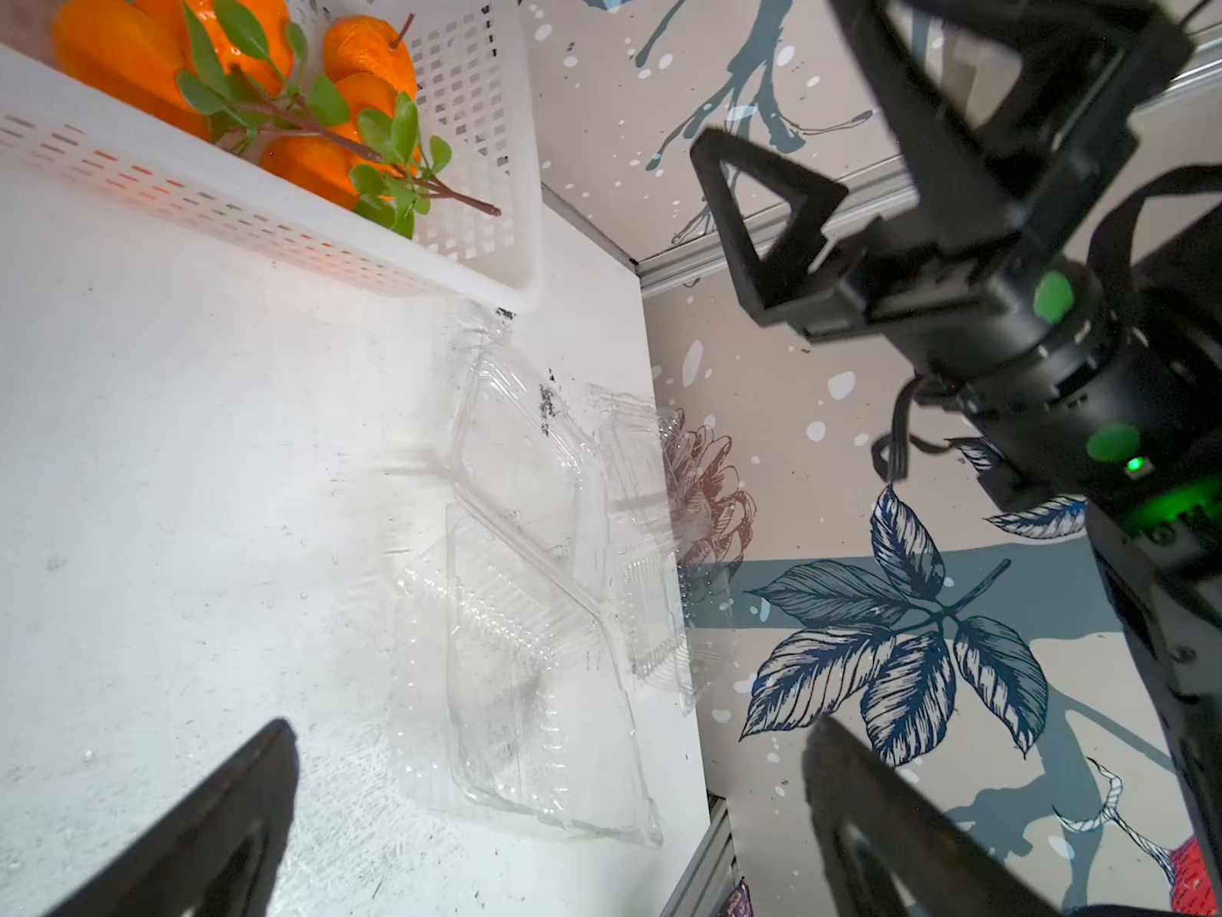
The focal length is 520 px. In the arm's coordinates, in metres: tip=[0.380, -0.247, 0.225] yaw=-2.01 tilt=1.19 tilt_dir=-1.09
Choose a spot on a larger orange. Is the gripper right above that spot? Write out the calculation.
Larger orange: at (116, 49)
Where the gripper would land: (110, 697)
Error right in the picture ≈ -0.072 m
Error up in the picture ≈ 0.204 m
Picture right, in the arm's axes = (cos(yaw), sin(yaw)) = (cos(-2.01), sin(-2.01)) = (-0.425, -0.905)
Picture up, in the arm's axes = (-sin(yaw), cos(yaw)) = (0.905, -0.425)
Move = error right × picture right + error up × picture up = -0.072 × (-0.425, -0.905) + 0.204 × (0.905, -0.425) = (0.215, -0.022) m
New position = tip + move = (0.380, -0.247) + (0.215, -0.022) = (0.595, -0.269) m
Distance to move = √(0.215² + (-0.022)²) = 0.216 m
Lined up (within 0.02 m)? 0.216 ≥ 0.02, so no
